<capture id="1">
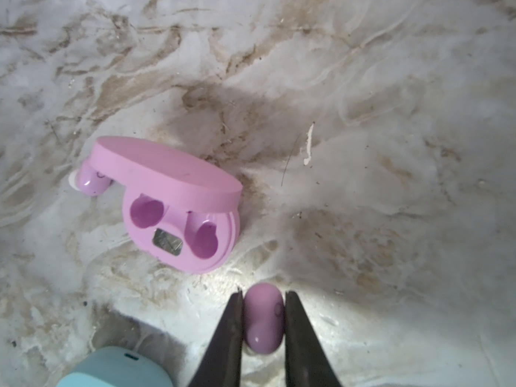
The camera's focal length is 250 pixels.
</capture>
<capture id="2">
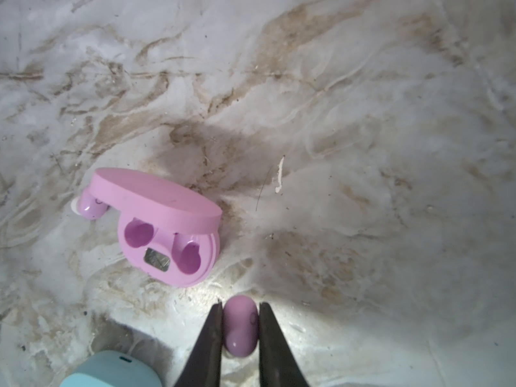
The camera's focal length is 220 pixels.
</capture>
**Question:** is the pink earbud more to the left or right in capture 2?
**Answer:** left

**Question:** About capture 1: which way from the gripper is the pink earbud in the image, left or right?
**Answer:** left

